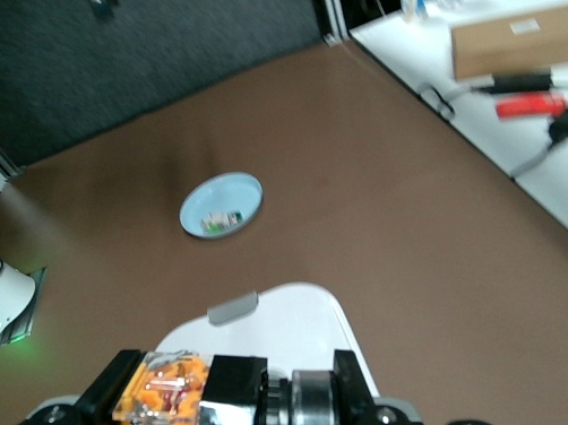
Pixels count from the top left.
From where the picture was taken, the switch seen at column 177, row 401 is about five inches away.
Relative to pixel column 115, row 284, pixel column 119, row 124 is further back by twenty-three inches.
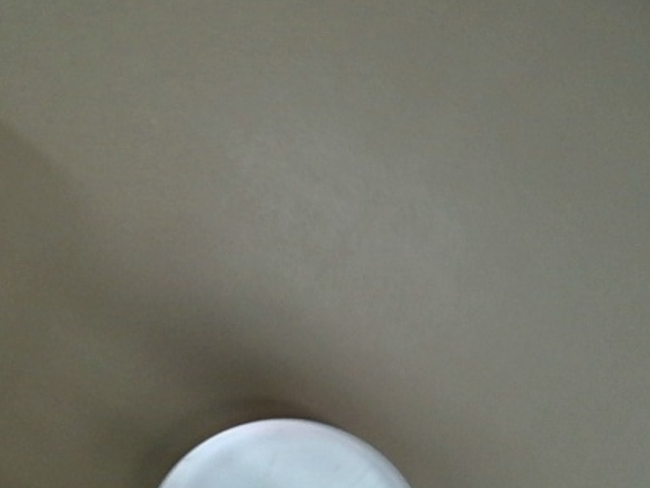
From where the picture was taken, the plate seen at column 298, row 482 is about sixteen inches away.
